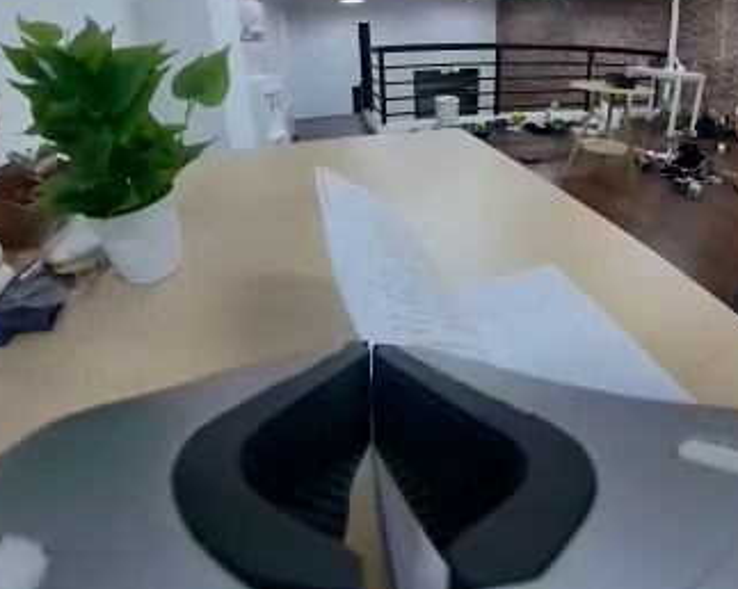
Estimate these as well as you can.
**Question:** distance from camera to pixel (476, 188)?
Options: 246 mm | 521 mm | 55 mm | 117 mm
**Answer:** 521 mm

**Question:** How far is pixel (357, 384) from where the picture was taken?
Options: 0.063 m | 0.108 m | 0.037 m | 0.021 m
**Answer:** 0.108 m

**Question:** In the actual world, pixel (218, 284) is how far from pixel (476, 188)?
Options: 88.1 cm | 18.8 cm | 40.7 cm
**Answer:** 40.7 cm

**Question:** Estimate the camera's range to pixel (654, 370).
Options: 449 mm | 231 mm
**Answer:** 231 mm

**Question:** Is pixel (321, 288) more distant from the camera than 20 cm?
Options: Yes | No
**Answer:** Yes

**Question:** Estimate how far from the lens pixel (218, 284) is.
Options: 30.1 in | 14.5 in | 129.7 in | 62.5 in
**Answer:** 14.5 in

